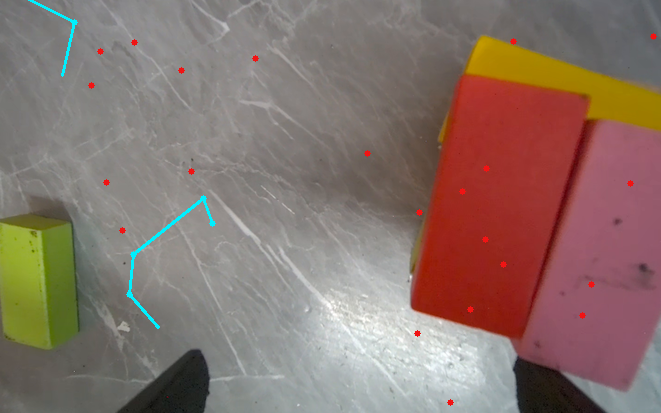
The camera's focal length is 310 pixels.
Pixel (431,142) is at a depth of 0.118 m.
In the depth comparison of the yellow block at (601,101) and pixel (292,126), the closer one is the yellow block at (601,101).
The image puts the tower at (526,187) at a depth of 0.072 m.
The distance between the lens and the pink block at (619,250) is 0.069 m.
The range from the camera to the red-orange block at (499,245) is 0.077 m.
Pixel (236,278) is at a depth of 0.156 m.
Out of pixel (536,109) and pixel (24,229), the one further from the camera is pixel (24,229).
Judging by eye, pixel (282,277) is 0.149 m from the camera.
